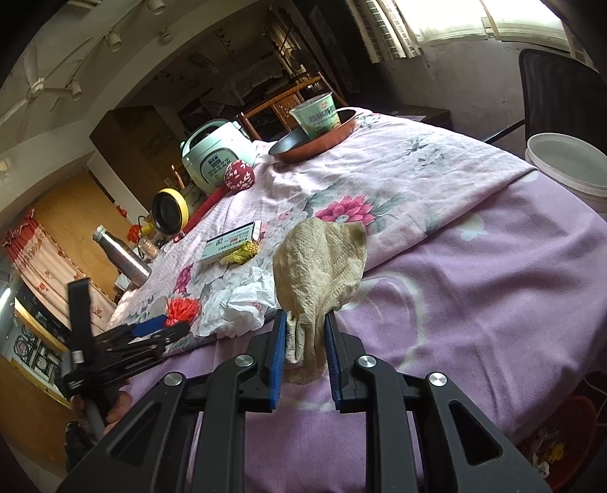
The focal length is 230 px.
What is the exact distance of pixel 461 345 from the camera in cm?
11.3

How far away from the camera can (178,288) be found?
1.221 ft

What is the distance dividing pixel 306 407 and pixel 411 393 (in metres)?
0.09

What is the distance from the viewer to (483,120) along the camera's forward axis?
773mm

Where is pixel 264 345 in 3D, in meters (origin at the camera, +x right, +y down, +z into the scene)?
(-0.017, 0.037, 0.093)

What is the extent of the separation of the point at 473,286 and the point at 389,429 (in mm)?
134

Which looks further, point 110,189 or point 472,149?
point 110,189

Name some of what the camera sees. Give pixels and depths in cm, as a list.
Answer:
- table (474, 303): 12.8 cm
- bench (493, 247): 14.6 cm
- tan paper towel (323, 266): 12.8 cm

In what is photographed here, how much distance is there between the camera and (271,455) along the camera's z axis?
114 mm

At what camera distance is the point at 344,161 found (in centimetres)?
39.2

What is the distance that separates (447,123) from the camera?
1.03 m

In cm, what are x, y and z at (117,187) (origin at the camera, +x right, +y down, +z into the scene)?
(-213.1, -79.8, 192.8)

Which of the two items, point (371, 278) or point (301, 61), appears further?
point (301, 61)

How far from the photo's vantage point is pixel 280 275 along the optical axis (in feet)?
0.42

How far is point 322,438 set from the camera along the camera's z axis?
0.374ft

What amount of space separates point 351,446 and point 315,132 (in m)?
0.55

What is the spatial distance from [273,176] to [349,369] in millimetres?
467
